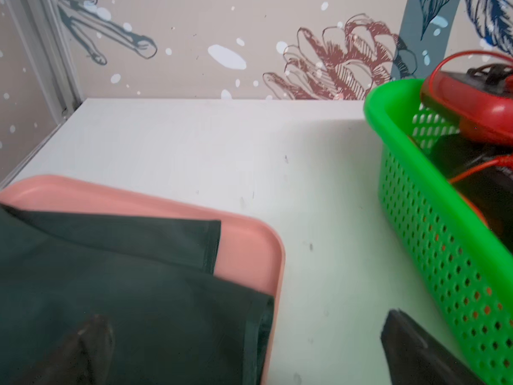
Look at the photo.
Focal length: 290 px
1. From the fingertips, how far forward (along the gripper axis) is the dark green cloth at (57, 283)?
~7.3 centimetres
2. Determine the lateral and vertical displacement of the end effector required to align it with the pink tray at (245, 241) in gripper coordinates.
left 0.2 centimetres, then down 7.5 centimetres
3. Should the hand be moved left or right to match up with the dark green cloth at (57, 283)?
left
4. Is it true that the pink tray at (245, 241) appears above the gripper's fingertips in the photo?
yes
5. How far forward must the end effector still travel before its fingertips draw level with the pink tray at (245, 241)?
~12.3 centimetres
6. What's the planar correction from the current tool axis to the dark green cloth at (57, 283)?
left 12.6 centimetres, then down 6.5 centimetres
